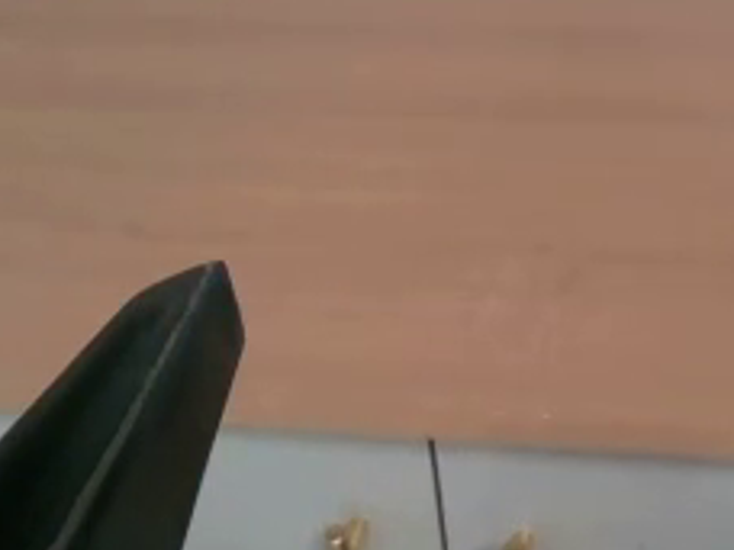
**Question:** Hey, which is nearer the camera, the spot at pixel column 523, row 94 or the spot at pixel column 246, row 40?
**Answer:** The spot at pixel column 523, row 94.

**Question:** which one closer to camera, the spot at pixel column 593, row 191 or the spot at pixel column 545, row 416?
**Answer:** The spot at pixel column 545, row 416.

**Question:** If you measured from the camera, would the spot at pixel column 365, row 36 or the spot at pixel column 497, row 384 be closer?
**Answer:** The spot at pixel column 497, row 384.

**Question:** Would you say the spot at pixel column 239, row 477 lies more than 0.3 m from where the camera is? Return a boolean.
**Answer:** True

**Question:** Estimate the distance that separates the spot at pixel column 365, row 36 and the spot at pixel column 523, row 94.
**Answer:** 0.140 m.

